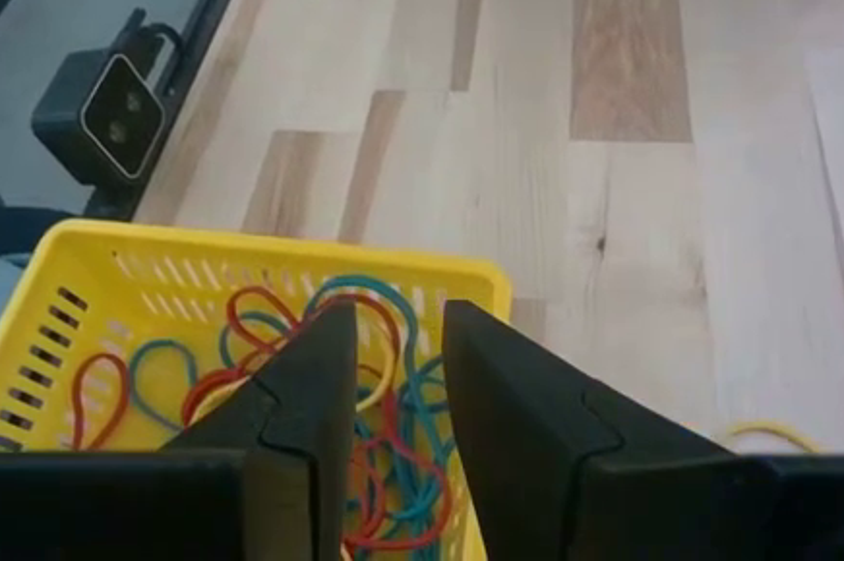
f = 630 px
From the hand's current position, the shallow yellow plastic bin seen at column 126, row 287 is to the left.
Counting only the direction the gripper points, the shallow yellow plastic bin is ahead of the jaw tips by eleven centimetres.
